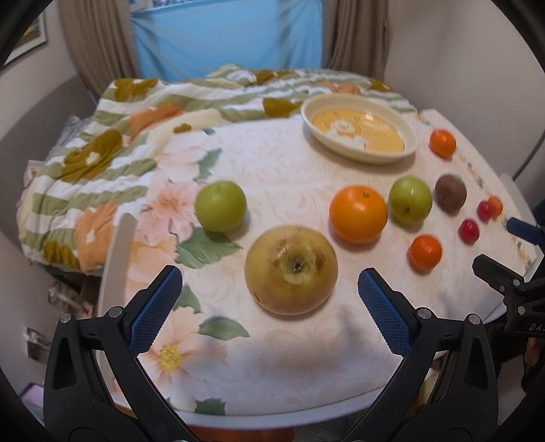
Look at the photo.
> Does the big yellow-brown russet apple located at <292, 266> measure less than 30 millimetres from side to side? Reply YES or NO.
NO
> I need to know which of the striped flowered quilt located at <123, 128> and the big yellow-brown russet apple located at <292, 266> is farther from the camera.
striped flowered quilt
